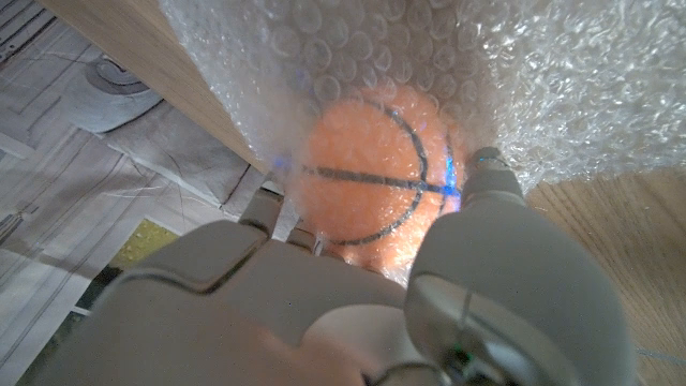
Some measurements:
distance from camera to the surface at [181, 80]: 11.9 in
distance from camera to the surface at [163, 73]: 12.1 in
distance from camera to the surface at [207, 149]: 16.1 in
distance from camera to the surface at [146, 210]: 13.8 in
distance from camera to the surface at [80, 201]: 12.7 in
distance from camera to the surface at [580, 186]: 6.7 in
